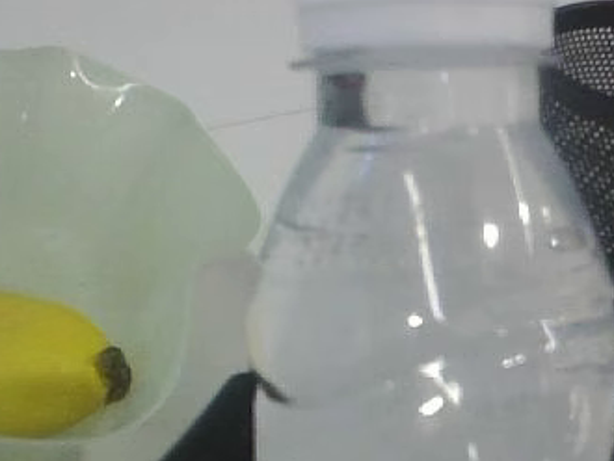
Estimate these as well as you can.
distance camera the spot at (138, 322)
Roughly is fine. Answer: 273 mm
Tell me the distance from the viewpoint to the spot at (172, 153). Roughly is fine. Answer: 297 mm
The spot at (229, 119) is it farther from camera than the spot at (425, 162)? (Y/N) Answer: Y
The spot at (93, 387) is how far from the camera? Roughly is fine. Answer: 220 mm
